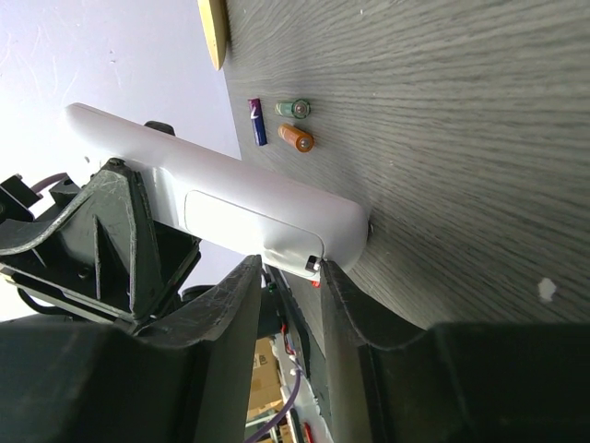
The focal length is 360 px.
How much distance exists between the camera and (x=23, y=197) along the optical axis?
0.781ft

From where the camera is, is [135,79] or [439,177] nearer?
[439,177]

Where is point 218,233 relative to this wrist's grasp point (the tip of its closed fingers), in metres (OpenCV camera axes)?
(-0.030, -0.013, 0.004)

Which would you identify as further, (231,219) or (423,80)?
(231,219)

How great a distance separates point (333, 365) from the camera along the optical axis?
9.3cm

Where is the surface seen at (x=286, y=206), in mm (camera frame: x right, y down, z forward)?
(-4, -6, 140)

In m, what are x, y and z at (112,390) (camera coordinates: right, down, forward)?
(-0.019, 0.017, 0.036)

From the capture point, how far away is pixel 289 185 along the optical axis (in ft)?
0.473

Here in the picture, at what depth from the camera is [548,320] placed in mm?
72

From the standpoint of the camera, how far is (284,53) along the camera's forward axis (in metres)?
0.212

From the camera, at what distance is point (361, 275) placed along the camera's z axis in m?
0.172

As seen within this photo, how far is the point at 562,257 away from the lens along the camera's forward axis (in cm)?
6.5

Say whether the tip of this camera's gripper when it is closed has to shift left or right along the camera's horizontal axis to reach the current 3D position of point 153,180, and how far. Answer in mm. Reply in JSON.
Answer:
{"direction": "left", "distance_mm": 55}

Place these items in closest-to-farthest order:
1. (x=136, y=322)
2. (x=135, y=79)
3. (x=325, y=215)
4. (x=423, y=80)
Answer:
(x=423, y=80), (x=325, y=215), (x=136, y=322), (x=135, y=79)

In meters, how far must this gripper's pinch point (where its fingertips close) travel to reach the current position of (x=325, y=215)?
0.027

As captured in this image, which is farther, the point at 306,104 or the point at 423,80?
the point at 306,104

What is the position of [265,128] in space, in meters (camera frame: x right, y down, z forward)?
(-0.029, -0.085, 0.332)

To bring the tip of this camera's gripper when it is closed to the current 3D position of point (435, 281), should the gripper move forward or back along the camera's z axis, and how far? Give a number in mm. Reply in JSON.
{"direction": "back", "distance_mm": 40}

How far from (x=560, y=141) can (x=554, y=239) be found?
0.059ft

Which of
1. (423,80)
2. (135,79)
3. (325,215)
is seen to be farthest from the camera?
(135,79)

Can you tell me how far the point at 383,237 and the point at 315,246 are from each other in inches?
1.03

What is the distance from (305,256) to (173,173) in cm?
6.1

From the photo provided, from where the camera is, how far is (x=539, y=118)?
6.3 cm

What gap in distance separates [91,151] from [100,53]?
52.4cm

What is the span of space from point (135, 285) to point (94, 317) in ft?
0.163

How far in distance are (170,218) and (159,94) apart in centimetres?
52.1

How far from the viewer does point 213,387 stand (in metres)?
0.064
